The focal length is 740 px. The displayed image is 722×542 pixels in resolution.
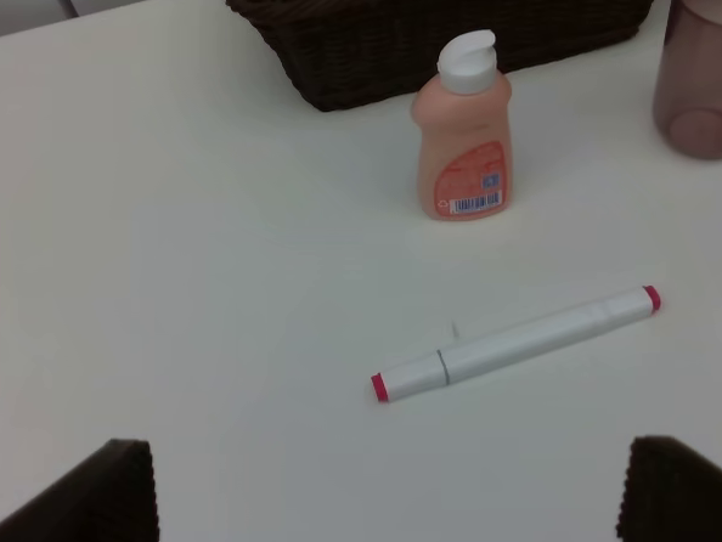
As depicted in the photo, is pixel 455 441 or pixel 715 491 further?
pixel 455 441

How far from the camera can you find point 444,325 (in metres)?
0.405

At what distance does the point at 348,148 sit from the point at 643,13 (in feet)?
0.712

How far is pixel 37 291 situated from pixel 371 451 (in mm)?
228

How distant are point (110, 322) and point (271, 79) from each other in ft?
0.707

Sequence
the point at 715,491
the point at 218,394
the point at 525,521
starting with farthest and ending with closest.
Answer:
1. the point at 218,394
2. the point at 525,521
3. the point at 715,491

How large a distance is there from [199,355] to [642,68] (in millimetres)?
348

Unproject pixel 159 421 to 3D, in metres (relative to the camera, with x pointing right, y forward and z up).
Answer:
(-0.105, 0.390, -0.079)

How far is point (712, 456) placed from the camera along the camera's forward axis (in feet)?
1.143

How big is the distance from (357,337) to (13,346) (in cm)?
19.7

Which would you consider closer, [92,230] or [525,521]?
[525,521]

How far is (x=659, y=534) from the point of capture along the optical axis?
0.339 ft

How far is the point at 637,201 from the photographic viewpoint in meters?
0.441

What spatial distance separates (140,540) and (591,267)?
1.161 ft

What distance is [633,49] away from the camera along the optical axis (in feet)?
1.697

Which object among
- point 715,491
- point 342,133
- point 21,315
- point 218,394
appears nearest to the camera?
point 715,491

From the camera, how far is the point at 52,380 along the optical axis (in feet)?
1.345

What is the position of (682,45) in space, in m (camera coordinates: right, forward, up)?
(0.173, 0.402, 0.121)

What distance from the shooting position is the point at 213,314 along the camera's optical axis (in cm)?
42.5

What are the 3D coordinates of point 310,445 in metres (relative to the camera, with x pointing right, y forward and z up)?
(-0.025, 0.373, -0.088)

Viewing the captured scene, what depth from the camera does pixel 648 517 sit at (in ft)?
0.349

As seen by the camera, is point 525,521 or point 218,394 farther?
point 218,394

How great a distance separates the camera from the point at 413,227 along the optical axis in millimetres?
447
